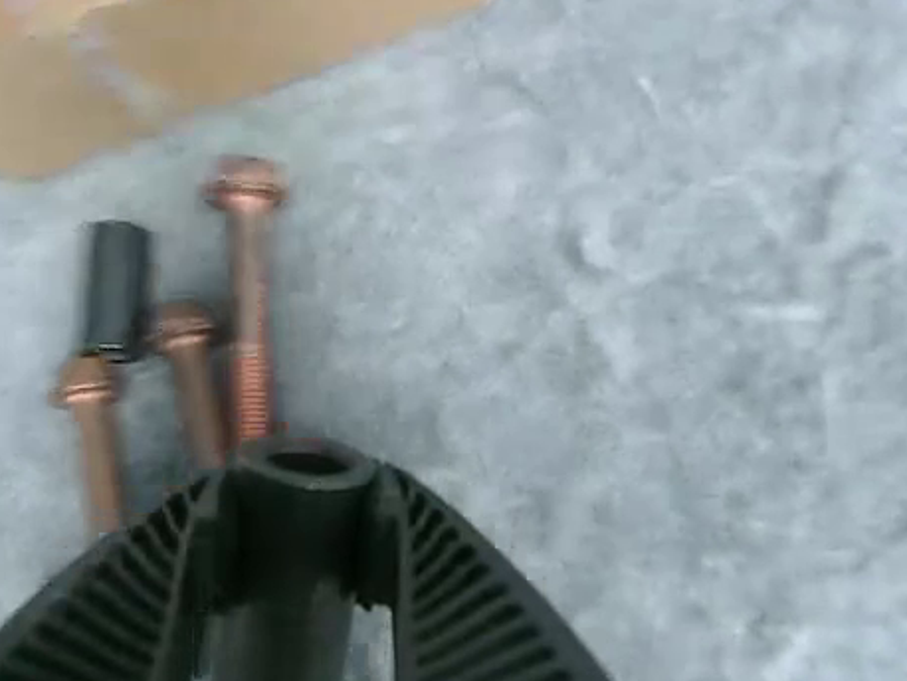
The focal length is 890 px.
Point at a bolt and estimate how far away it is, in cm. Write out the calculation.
Location: (183, 321)
Endpoints: (181, 301), (193, 459)
Apparent span = √((193 − 181)² + (459 − 301)²) = 158 px
Physical span ≈ 3.8 cm
Depth = focal length × physical span / apparent span = 890 × 3.8 / 158 = 21.4 cm
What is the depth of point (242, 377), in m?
0.210
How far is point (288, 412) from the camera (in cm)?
21.1
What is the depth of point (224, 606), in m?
0.130
